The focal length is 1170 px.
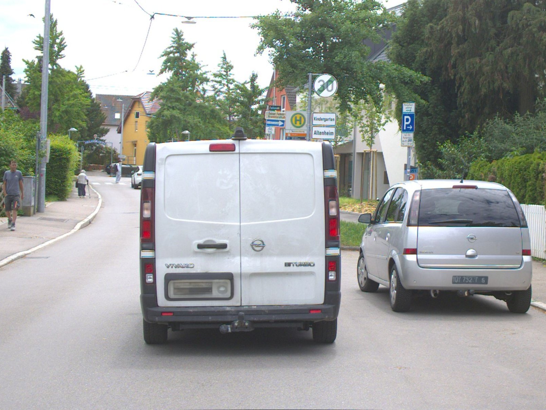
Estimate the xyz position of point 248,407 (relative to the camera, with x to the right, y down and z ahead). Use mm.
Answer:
(-167, 1402, 8171)

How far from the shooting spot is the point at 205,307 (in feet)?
33.1

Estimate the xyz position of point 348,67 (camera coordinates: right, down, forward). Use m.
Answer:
(1.87, -3.42, 29.17)

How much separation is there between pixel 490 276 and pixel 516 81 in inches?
738

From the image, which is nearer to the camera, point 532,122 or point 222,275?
point 222,275

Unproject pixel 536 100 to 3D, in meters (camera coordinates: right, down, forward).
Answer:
(7.49, -2.93, 33.12)

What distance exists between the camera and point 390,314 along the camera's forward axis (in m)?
14.1

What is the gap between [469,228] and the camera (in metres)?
13.7

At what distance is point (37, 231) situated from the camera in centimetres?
3277

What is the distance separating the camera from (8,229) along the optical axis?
3247 cm

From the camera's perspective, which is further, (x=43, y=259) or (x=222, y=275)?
(x=43, y=259)

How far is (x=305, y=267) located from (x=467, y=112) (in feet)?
81.3

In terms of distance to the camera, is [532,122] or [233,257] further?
[532,122]

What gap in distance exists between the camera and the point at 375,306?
14948 millimetres

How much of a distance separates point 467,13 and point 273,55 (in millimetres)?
5997

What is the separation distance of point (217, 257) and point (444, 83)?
25.9 meters

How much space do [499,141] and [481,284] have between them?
17.3m

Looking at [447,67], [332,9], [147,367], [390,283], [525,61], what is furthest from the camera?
[447,67]

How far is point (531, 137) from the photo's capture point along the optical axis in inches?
1131

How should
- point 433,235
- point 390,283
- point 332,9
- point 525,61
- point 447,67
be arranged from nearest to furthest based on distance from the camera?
point 433,235, point 390,283, point 332,9, point 525,61, point 447,67

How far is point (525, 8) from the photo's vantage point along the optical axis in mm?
33000

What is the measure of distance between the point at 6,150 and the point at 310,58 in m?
13.5

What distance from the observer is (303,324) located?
10067mm
